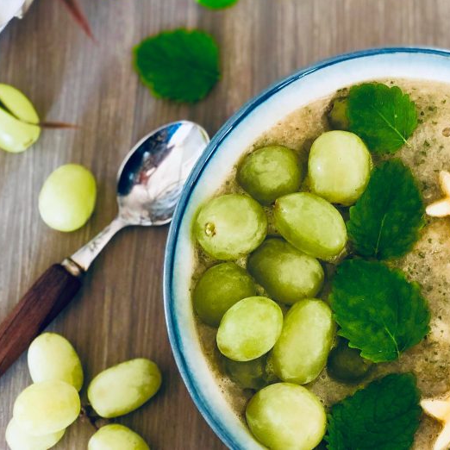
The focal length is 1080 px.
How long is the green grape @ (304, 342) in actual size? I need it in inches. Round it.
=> 1 in.
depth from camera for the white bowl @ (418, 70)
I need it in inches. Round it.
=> 13 in.
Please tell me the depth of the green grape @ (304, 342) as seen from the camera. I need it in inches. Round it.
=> 12 in.
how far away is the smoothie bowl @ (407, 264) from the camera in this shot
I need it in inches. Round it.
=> 13 in.
